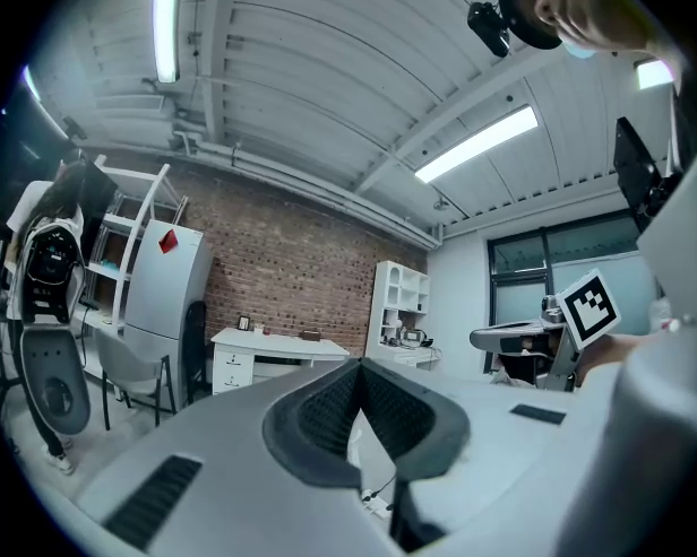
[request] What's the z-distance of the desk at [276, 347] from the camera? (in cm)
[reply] 134cm
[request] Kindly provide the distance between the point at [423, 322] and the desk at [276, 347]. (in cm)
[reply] 241cm
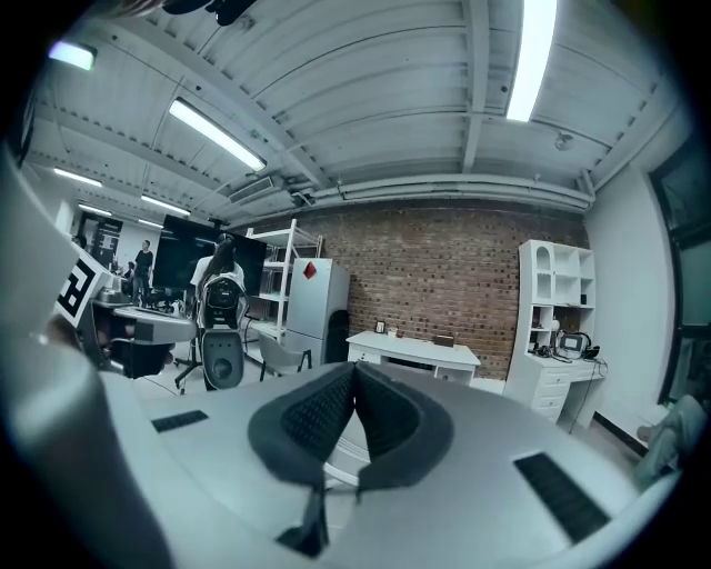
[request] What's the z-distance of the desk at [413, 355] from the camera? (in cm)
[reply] 128cm
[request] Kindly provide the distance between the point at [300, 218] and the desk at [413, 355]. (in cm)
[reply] 263cm
